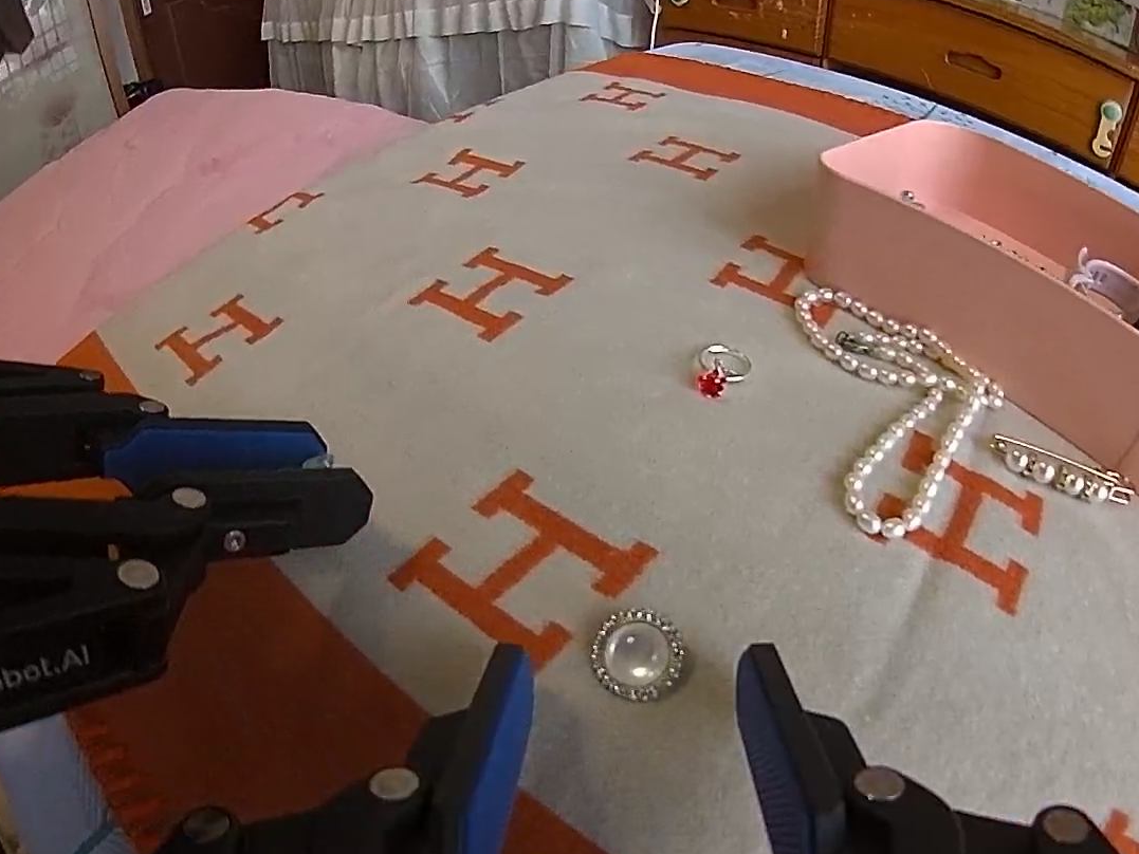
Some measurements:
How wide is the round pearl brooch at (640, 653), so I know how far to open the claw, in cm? Around 2.1 cm across.
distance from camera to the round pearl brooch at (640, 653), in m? It's roughly 0.137 m from the lens.
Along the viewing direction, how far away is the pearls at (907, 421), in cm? 17.5 cm from the camera.
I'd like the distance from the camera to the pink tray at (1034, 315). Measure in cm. About 16.3 cm from the camera.
